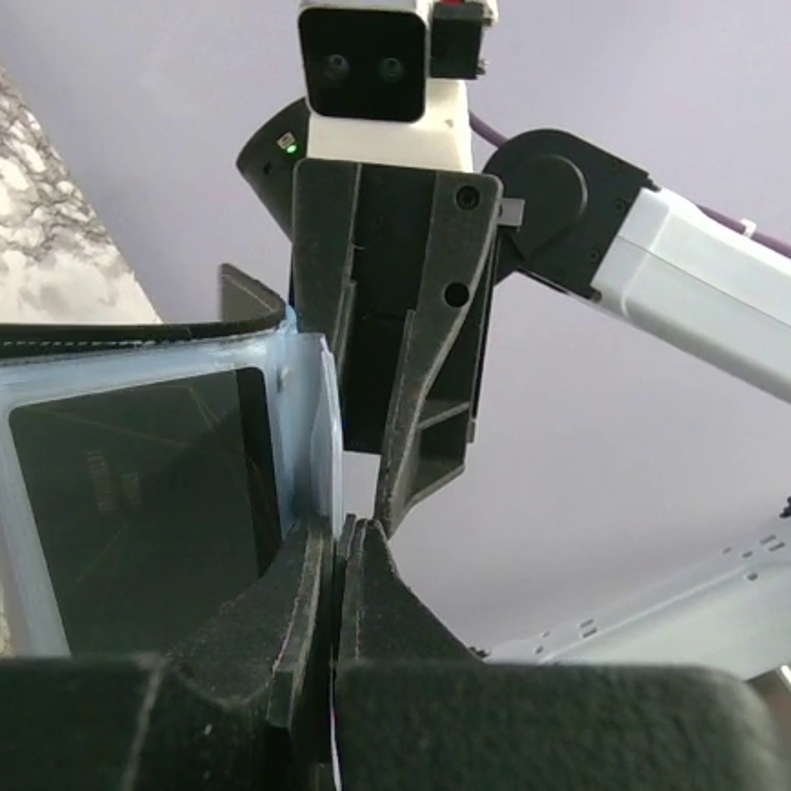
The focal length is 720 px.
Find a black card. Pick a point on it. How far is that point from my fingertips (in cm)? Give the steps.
Where the fingertips would meet: pixel (341, 535), depth ≈ 14.9 cm
Black card: pixel (151, 477), depth ≈ 15.3 cm
Ahead = object depth − fingertip depth = 15.3 − 14.9 = 0.4 cm
Right of the fingertips ≈ -4.1 cm
Down from the fingertips ≈ -1.2 cm
Distance = √(ahead² + right² + down²) = √(0.4² + (-4.1)² + (-1.2)²) = 4.3 cm
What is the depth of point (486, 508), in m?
0.69
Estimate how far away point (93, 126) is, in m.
0.55
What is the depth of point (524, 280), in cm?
59.8
